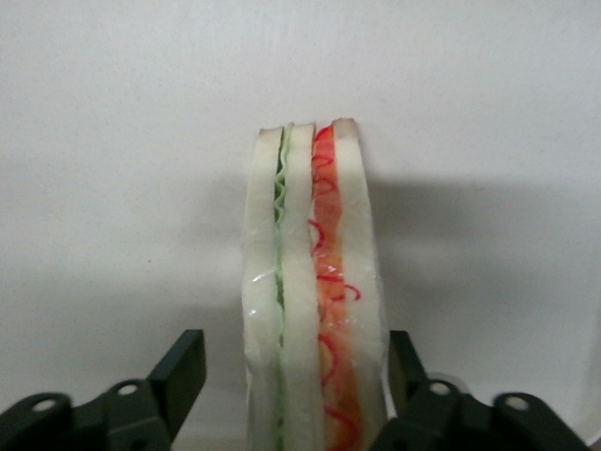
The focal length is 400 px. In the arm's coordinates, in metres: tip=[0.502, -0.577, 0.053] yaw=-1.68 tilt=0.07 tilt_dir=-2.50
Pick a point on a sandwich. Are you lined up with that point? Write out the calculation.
Sandwich: at (310, 291)
Going straight down, the gripper lands at: (298, 342)
Gap right in the image ≈ 0.006 m
Gap up in the image ≈ 0.032 m
Image right, in the arm's axes = (cos(yaw), sin(yaw)) = (cos(-1.68), sin(-1.68)) = (-0.109, -0.994)
Image up, in the arm's axes = (-sin(yaw), cos(yaw)) = (0.994, -0.109)
Move = gap right × image right + gap up × image up = 0.006 × (-0.109, -0.994) + 0.032 × (0.994, -0.109) = (0.031, -0.009) m
New position = tip + move = (0.502, -0.577) + (0.031, -0.009) = (0.533, -0.586) m
Distance to move = √(0.031² + (-0.009)²) = 0.032 m
Lined up (within 0.02 m)? 0.032 ≥ 0.02, so no
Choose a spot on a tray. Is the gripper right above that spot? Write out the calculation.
Tray: at (122, 119)
Going straight down, the gripper lands at: (298, 342)
Gap right in the image ≈ -0.082 m
Gap up in the image ≈ 0.093 m
Image right, in the arm's axes = (cos(yaw), sin(yaw)) = (cos(-1.68), sin(-1.68)) = (-0.109, -0.994)
Image up, in the arm's axes = (-sin(yaw), cos(yaw)) = (0.994, -0.109)
Move = gap right × image right + gap up × image up = -0.082 × (-0.109, -0.994) + 0.093 × (0.994, -0.109) = (0.101, 0.071) m
New position = tip + move = (0.502, -0.577) + (0.101, 0.071) = (0.603, -0.506) m
Distance to move = √(0.101² + 0.071²) = 0.123 m
Lined up (within 0.02 m)? 0.123 ≥ 0.02, so no
